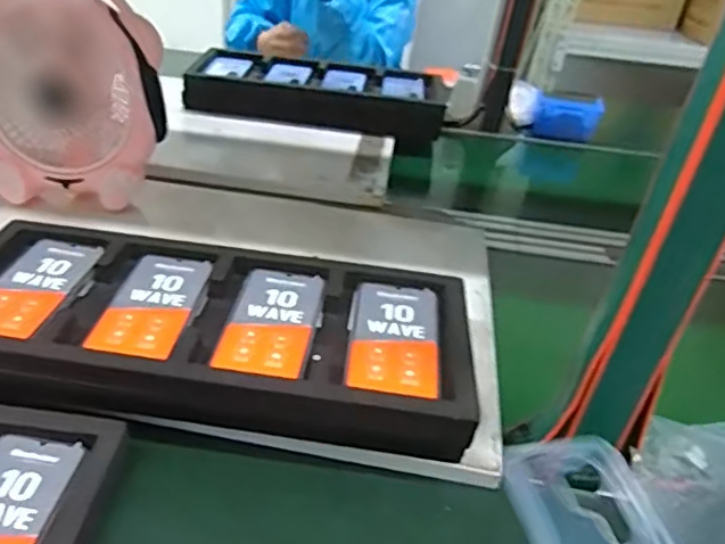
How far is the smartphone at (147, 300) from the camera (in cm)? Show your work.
Edges: (83, 347), (209, 263)
Actual span across the line of sight ≈ 14.2 cm
Span in pixels = √((209 - 83)² + (347 - 263)²) = 151 px
Focal length ≈ 660 px
Depth = focal length × actual span / span in pixels = 660 × 14.2 / 151 = 62.1 cm
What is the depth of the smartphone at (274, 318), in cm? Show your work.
Edges: (284, 272), (254, 375)
Actual span across the line of sight ≈ 9.9 cm
Span in pixels = √((284 - 254)² + (375 - 272)²) = 107 px
Depth = focal length × actual span / span in pixels = 660 × 9.9 / 107 = 61.1 cm
